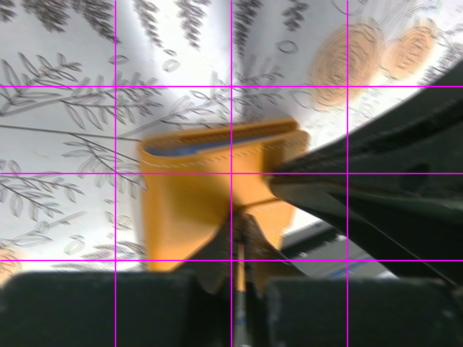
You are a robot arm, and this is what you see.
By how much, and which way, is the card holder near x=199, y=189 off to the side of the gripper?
16 mm left

